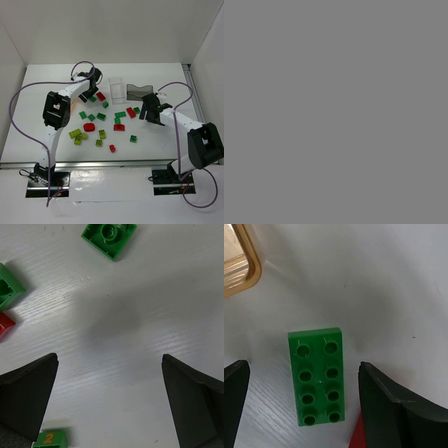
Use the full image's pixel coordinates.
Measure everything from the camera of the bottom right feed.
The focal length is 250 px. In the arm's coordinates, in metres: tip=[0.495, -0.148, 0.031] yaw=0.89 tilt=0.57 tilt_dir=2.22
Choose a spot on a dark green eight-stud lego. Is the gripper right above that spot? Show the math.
Dark green eight-stud lego: pixel (316, 376)
Going straight down, the gripper lands at: (299, 368)
Offset right in the picture ≈ 0.011 m
Offset up in the picture ≈ -0.007 m
Picture right, in the arm's axes = (cos(yaw), sin(yaw)) = (cos(0.89), sin(0.89)) = (0.629, 0.777)
Picture up, in the arm's axes = (-sin(yaw), cos(yaw)) = (-0.777, 0.629)
Move = offset right · picture right + offset up · picture up = 0.011 · (0.629, 0.777) + (-0.007) · (-0.777, 0.629) = (0.012, 0.004) m
Goal = tip + move = (0.495, -0.148) + (0.012, 0.004) = (0.507, -0.144) m
Length of the move = √(0.012² + 0.004²) = 0.013 m
Lined up (within 0.02 m)? 0.013 < 0.02, so yes
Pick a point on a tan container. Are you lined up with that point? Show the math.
Tan container: pixel (249, 266)
Going straight down, the gripper lands at: (299, 368)
Offset right in the picture ≈ -0.026 m
Offset up in the picture ≈ 0.057 m
Picture right, in the arm's axes = (cos(yaw), sin(yaw)) = (cos(0.89), sin(0.89)) = (0.629, 0.777)
Picture up, in the arm's axes = (-sin(yaw), cos(yaw)) = (-0.777, 0.629)
Move = offset right · picture right + offset up · picture up = -0.026 · (0.629, 0.777) + 0.057 · (-0.777, 0.629) = (-0.061, 0.016) m
Goal = tip + move = (0.495, -0.148) + (-0.061, 0.016) = (0.434, -0.132) m
Length of the move = √((-0.061)² + 0.016²) = 0.063 m
Lined up (within 0.02 m)? 0.063 ≥ 0.02, so no
